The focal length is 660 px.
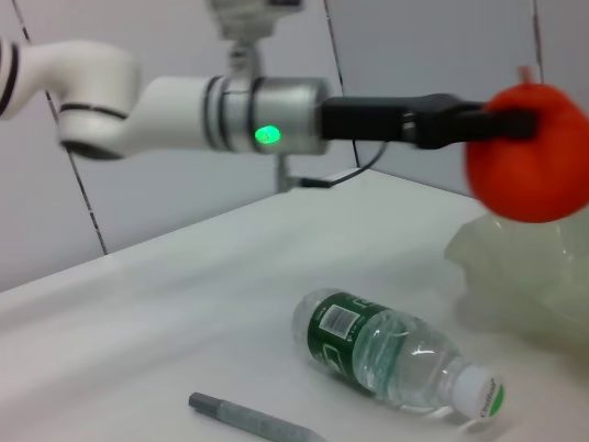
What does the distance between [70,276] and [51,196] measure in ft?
0.35

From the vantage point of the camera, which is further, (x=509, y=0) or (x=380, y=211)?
(x=380, y=211)

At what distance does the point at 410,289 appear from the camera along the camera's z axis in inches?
24.45

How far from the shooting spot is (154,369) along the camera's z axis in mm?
585

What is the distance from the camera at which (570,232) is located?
0.60 metres

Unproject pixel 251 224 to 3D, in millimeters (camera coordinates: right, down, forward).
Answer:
(-58, 5, 896)

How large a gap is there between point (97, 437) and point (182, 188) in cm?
48.1

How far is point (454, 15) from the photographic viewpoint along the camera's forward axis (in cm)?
72.3

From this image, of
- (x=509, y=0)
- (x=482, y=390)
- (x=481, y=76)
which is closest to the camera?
(x=482, y=390)

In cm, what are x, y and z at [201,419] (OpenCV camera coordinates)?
(-6.9, 14.8, 50.1)

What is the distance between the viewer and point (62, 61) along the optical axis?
52.8cm

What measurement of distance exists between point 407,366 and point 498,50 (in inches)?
15.47

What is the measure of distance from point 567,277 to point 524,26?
0.806ft

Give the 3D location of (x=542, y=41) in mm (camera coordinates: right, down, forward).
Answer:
(234, -169, 627)

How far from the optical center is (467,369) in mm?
407

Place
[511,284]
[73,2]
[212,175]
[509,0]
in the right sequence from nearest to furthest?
[511,284], [509,0], [73,2], [212,175]

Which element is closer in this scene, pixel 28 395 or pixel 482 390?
pixel 482 390

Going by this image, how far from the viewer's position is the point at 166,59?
0.89m

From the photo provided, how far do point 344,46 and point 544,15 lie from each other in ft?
1.24

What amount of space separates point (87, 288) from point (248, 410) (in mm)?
393

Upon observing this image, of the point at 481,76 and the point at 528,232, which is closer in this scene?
the point at 528,232

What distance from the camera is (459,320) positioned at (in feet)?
1.81

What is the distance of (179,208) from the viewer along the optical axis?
94.9 centimetres
